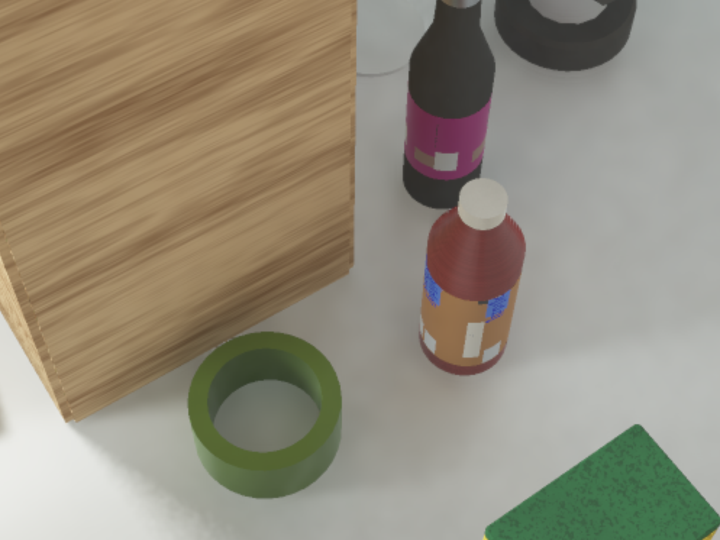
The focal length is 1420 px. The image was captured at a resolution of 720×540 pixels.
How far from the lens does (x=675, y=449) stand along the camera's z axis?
0.984m

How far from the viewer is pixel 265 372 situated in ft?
3.279

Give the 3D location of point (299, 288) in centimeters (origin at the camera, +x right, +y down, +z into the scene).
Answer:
(-4.4, 1.4, 102.7)

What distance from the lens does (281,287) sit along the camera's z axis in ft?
3.314

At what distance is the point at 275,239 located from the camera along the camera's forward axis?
0.953 m

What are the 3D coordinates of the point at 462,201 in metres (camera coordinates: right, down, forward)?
(0.063, -0.042, 0.872)

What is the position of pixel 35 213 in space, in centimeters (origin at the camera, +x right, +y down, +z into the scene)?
(-17.7, -3.1, 78.2)

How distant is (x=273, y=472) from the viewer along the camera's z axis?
927mm

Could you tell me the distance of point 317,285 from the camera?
3.414 feet

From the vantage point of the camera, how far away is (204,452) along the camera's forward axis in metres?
0.941

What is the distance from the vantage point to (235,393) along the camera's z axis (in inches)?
39.52

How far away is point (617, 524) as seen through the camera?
0.624 m
